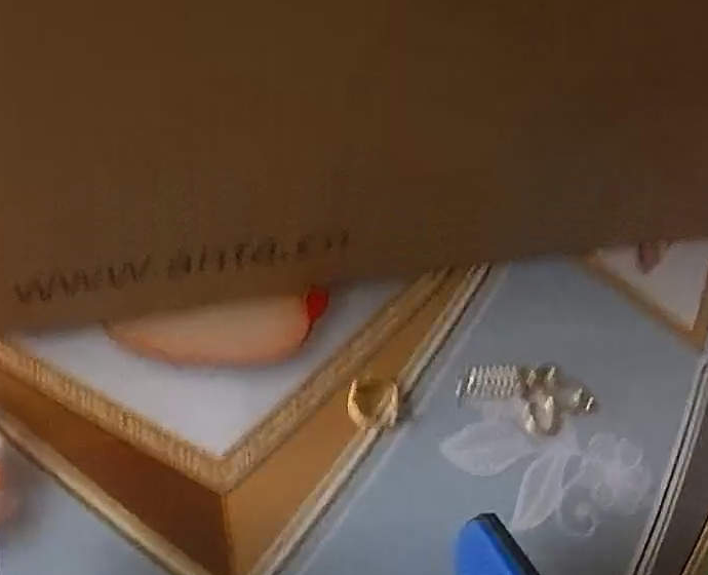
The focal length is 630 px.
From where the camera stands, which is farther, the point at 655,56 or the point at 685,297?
the point at 685,297

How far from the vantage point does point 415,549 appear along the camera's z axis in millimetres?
134

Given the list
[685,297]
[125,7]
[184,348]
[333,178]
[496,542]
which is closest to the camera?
[125,7]

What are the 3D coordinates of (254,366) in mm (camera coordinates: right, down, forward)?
(-24, 19, 151)

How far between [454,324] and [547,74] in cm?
7.5

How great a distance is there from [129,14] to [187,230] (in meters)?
0.054

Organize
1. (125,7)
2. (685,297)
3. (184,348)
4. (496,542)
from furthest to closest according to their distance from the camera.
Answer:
(685,297) > (184,348) > (496,542) > (125,7)

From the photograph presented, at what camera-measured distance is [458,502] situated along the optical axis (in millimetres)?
142

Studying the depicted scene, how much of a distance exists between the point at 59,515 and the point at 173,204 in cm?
7.3

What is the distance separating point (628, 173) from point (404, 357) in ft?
0.258

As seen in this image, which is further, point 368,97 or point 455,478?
point 455,478

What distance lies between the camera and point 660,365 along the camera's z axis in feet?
0.582

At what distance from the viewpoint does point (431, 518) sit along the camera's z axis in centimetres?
13.9

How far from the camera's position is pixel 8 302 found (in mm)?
127

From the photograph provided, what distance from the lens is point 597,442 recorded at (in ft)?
0.520

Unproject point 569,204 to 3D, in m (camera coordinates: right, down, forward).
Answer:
(0.059, -0.023, 0.163)

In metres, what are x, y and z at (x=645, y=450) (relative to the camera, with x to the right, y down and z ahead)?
(0.084, 0.042, 0.160)

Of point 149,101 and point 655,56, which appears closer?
point 149,101

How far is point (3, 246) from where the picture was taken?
4.41 inches

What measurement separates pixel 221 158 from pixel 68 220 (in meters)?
0.032

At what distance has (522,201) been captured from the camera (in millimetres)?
155

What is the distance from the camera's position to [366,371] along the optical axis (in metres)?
0.156

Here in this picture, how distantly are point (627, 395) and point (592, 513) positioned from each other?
0.038 meters
